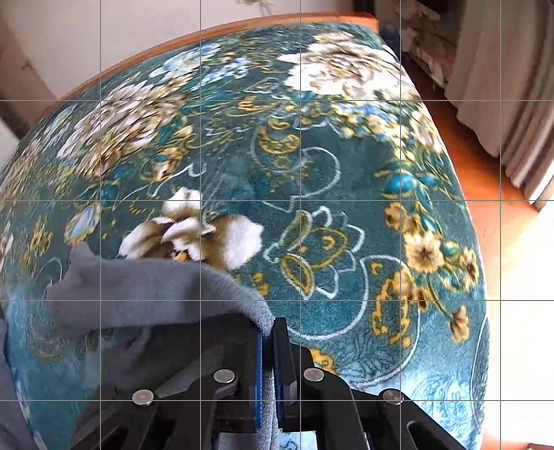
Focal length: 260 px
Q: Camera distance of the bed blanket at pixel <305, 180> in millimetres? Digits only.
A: 246
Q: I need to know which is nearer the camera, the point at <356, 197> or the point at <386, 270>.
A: point at <386, 270>
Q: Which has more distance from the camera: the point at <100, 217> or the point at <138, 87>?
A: point at <138, 87>
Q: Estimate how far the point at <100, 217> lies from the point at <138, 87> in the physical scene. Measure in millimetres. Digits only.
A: 436
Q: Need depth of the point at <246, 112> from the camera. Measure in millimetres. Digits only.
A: 328
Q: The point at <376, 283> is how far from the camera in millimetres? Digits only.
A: 185
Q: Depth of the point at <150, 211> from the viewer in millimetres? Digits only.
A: 265
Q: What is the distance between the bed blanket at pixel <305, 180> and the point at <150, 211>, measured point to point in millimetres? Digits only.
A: 173
